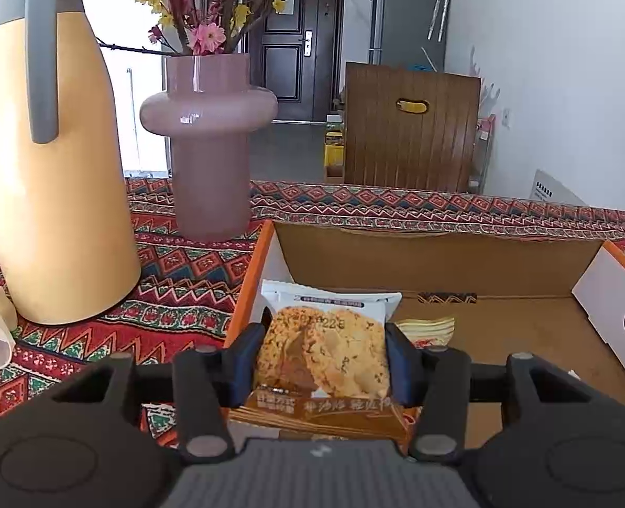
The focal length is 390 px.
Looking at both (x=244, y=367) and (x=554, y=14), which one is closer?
(x=244, y=367)

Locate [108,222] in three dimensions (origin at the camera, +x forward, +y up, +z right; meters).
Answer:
(0.290, 0.025, -0.167)

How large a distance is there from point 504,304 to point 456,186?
0.85 meters

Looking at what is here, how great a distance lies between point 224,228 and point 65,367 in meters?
0.23

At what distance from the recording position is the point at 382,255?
1.074 feet

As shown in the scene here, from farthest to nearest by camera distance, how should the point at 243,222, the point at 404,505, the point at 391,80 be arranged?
1. the point at 391,80
2. the point at 243,222
3. the point at 404,505

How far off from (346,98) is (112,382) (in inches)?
42.53

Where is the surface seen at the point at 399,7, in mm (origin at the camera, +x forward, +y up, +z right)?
(2436, 1823, 638)

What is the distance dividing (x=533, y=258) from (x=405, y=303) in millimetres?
128

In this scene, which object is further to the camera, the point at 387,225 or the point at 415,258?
the point at 387,225

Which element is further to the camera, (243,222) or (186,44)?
(243,222)

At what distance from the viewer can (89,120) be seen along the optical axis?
0.799 feet

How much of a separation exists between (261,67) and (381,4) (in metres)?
2.18

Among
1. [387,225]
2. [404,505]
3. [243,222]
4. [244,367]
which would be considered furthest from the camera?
[387,225]

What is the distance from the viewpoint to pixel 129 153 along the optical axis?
8.489ft

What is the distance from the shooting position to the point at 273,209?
1.634ft

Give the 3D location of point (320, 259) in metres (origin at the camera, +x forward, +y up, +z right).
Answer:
(0.331, -0.004, 0.007)

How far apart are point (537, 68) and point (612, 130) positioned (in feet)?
1.93

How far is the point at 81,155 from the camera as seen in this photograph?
0.804 ft

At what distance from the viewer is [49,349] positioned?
0.26 meters

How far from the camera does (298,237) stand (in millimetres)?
320

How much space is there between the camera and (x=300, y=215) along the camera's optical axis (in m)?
0.50

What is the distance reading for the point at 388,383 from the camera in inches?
4.85
